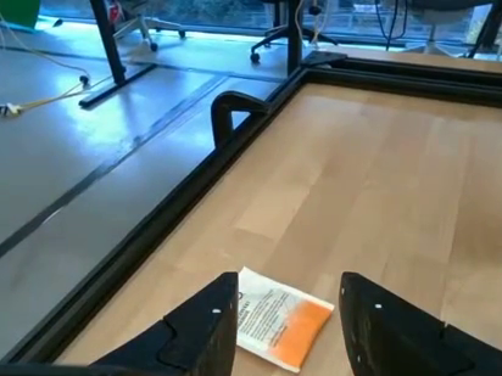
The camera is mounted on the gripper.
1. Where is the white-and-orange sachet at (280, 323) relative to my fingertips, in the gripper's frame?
right 0.015 metres; down 0.117 metres; forward 0.157 metres
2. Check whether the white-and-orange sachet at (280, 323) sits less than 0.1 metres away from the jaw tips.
no
